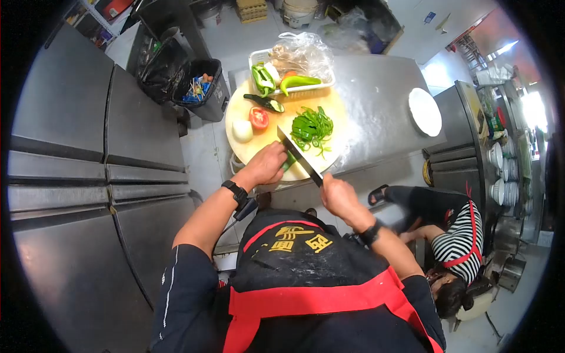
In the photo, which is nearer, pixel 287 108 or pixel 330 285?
pixel 330 285

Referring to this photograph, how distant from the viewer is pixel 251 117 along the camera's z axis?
51.5cm

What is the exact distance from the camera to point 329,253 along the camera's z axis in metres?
0.320

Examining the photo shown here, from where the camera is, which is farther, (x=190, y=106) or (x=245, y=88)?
(x=190, y=106)

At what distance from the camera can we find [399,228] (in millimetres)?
1073

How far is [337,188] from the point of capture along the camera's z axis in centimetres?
40.4

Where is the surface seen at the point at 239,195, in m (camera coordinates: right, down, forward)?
(-0.106, 0.039, 0.415)

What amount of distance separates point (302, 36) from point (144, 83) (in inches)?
35.51

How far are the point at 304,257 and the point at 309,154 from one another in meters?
0.343

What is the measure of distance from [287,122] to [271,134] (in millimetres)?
67

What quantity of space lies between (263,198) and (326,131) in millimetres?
939

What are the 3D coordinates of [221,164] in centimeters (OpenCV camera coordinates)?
(-50.2, -11.8, 137.2)

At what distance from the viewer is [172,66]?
869 millimetres

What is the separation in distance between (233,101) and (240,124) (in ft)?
0.393

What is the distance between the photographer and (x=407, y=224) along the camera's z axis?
1.023 metres

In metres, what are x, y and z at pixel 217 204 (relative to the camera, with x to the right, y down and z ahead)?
(-0.144, 0.054, 0.363)

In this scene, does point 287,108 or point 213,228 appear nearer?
point 213,228

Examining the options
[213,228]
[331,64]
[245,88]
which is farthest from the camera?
[245,88]

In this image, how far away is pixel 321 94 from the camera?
59.1 centimetres

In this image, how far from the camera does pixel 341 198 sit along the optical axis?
39.1cm

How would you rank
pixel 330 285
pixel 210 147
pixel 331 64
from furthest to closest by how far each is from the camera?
pixel 210 147, pixel 331 64, pixel 330 285

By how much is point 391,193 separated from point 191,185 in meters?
1.657

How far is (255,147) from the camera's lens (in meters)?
0.563
